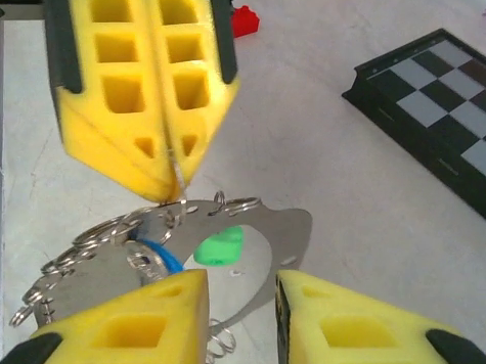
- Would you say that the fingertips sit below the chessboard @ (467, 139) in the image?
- yes
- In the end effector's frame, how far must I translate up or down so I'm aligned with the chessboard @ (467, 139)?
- down 10.0 cm
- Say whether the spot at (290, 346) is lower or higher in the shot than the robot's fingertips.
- lower
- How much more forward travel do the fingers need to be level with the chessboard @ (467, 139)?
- 28.4 cm
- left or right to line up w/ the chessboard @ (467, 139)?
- right
